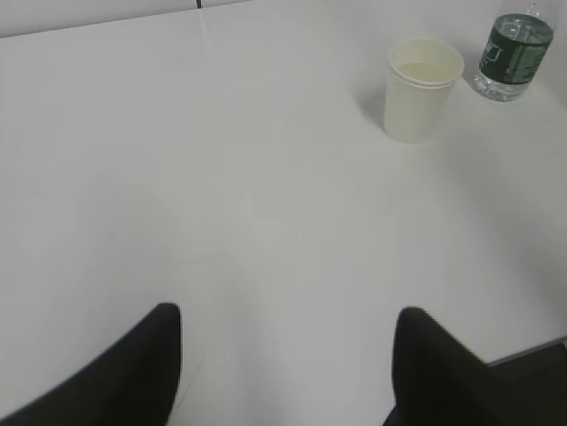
What depth would a depth sensor at the camera report for the bottle? A rough figure will do. Tell me briefly. Write "can't see it" for anything that's not in the picture.
=> I'd estimate 482 millimeters.
Checking: how far is the paper cup from my camera right now? A rough figure will do. Tell me briefly. Write "can't see it" for anything that's not in the picture.
=> Roughly 430 millimeters.
